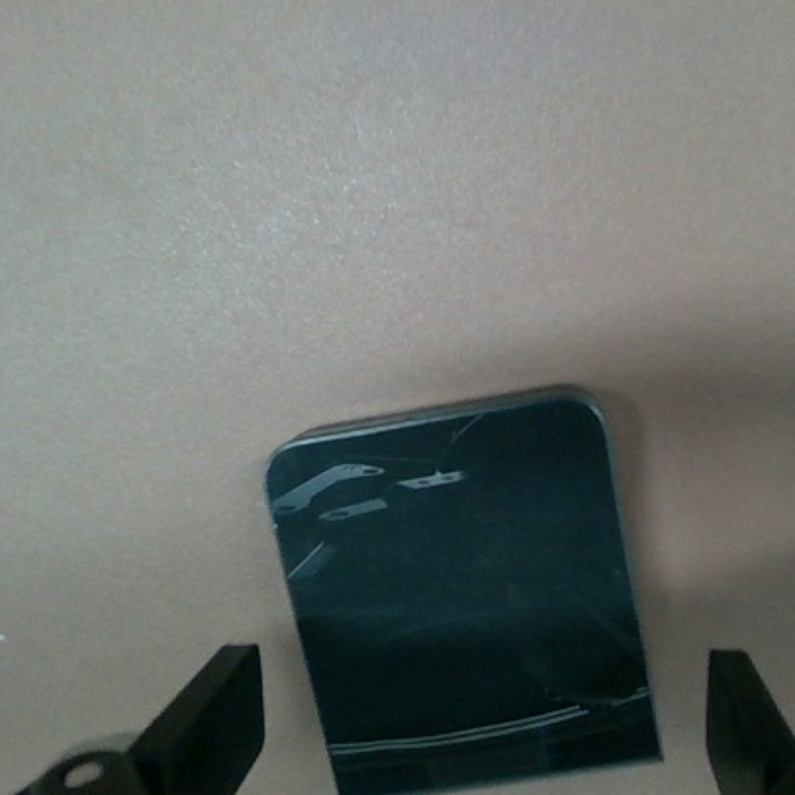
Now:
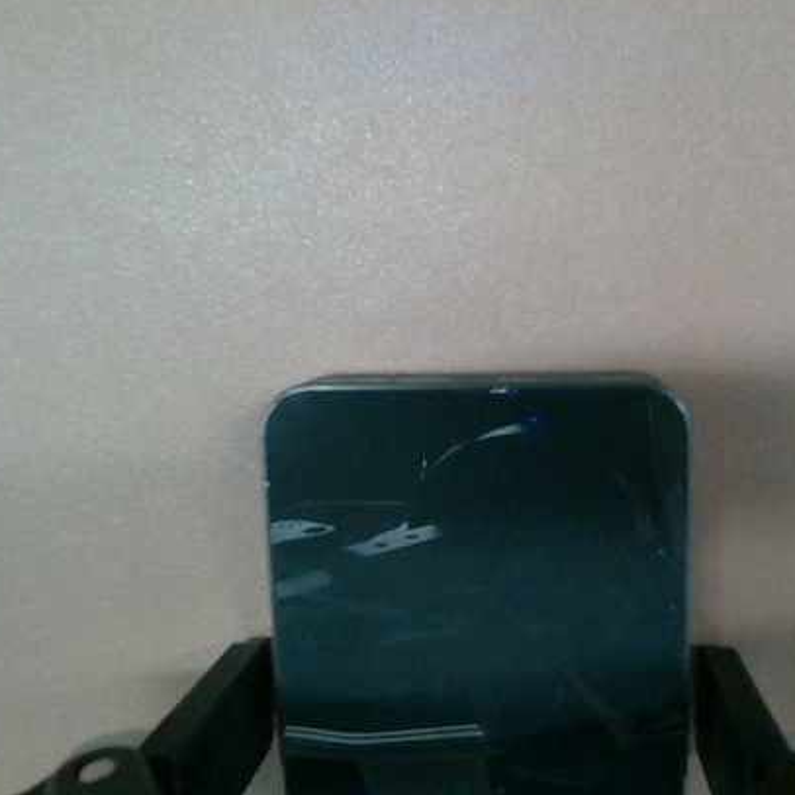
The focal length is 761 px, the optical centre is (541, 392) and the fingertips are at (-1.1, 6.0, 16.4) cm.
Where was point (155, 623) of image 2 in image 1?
[200, 644]
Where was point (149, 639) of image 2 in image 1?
[197, 657]
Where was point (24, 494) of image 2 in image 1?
[79, 552]
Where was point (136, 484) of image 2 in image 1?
[169, 531]
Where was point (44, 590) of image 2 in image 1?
[105, 628]
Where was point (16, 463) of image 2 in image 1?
[69, 527]
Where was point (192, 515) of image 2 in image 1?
[218, 551]
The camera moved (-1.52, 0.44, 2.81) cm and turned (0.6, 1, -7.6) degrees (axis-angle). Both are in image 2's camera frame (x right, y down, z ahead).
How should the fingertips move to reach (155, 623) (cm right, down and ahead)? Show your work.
Same point in image 1: (200, 644)
Lens distortion: small
With the camera's turn undone = (200, 644) rotated by (-0.6, -1, 7.6) degrees = (151, 606)
Shift in y = 606 - 623 = -17 px
Pixels from centre = 606 - 392 = 214 px
Depth = (focal length * move down - pixels from centre * move ahead) / shift = (761 * 0.44 - 214 * 2.81) / (-17) = (334.84 - 601.34) / (-17) = -266.5 / (-17) = 15.7 cm
Right of the camera = (x - centre x) * depth / focal length = (155 - 541) * 15.7 / 761 = -8.0 cm
Down from the camera = (y - centre y) * depth / focal length = (623 - 392) * 15.7 / 761 = 4.8 cm
From the fingertips = (right, down, depth) - fingertips = (-8.0, 4.8, 15.7) - (-1.1, 6.0, 16.4) = (-6.9, -1.2, -0.7) cm
Would closing now pinch that exact spot? no
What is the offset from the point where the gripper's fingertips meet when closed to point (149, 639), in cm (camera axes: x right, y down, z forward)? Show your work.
Same point in image 1: (197, 657)
Lens distortion: small
With the camera's turn undone = (197, 657) rotated by (-0.6, -1, 7.6) degrees = (147, 619)
Shift in y = 619 - 639 = -20 px
Pixels from centre = 619 - 392 = 227 px
Depth = (focal length * move down - pixels from centre * move ahead) / shift = (761 * 0.44 - 227 * 2.81) / (-20) = (334.84 - 637.87) / (-20) = -303.03 / (-20) = 15.2 cm
Right of the camera = (x - centre x) * depth / focal length = (149 - 541) * 15.2 / 761 = -7.8 cm
Down from the camera = (y - centre y) * depth / focal length = (639 - 392) * 15.2 / 761 = 4.9 cm
From the fingertips = (right, down, depth) - fingertips = (-7.8, 4.9, 15.2) - (-1.1, 6.0, 16.4) = (-6.7, -1.1, -1.2) cm
Would closing now pinch that exact spot? no
